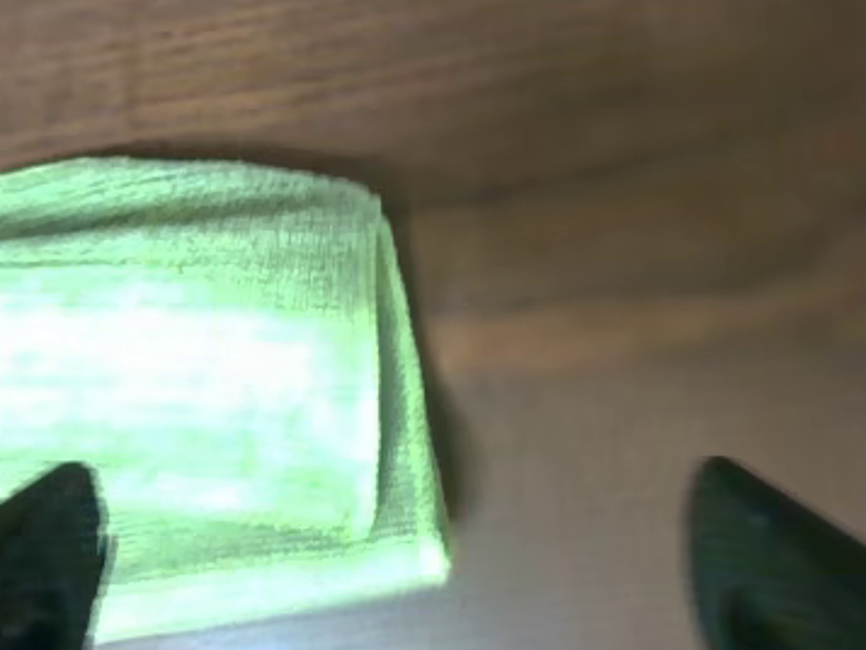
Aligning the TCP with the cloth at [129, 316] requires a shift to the left.
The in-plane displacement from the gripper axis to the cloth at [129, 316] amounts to 6.1 centimetres left and 2.5 centimetres down.
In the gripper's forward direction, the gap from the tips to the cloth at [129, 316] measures 9.0 centimetres.
